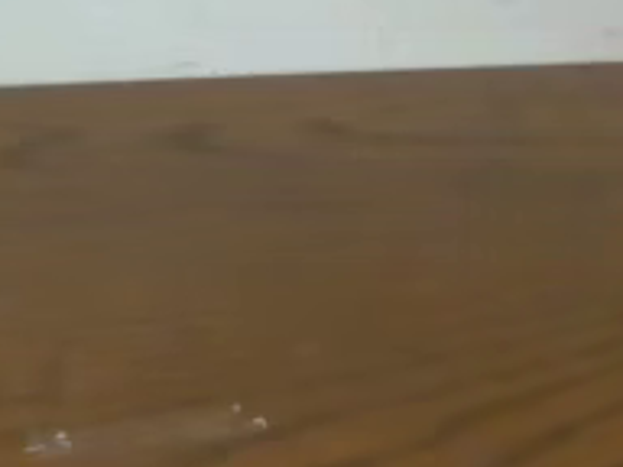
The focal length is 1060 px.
Camera-to-surface at (559, 384) range, in cm?
=> ~39.4 centimeters.
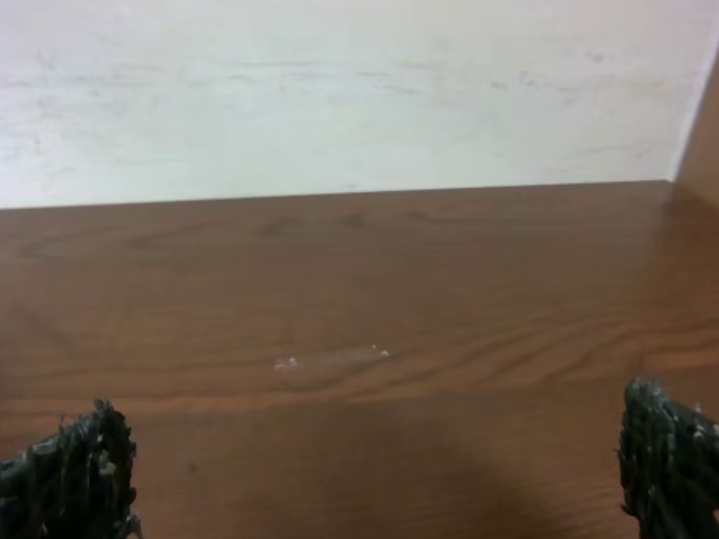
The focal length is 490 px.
Camera-to-surface at (370, 41) range, in cm?
=> ~53.4 centimeters.
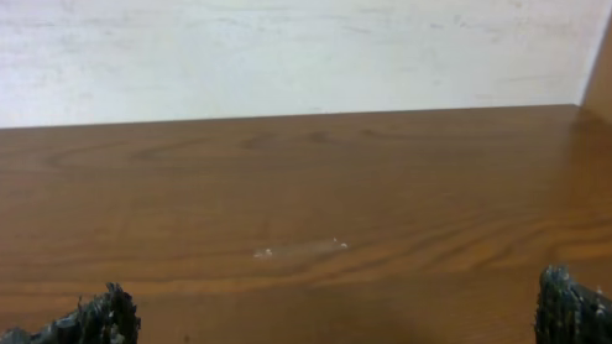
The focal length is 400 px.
Camera-to-surface at (170, 108) range, in cm?
=> ~59.4 centimeters.
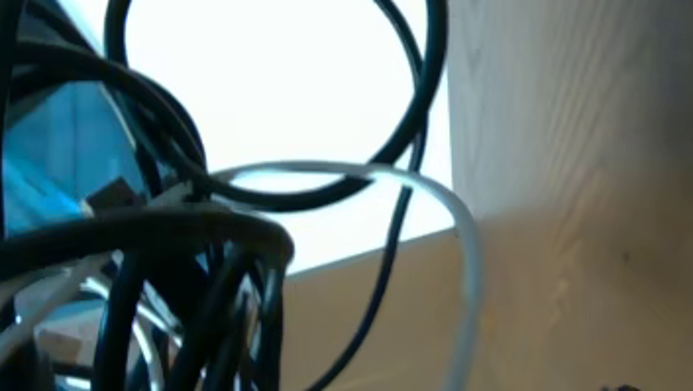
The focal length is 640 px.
Camera-to-surface at (489, 42) range, in cm?
=> ~55.4 centimeters.
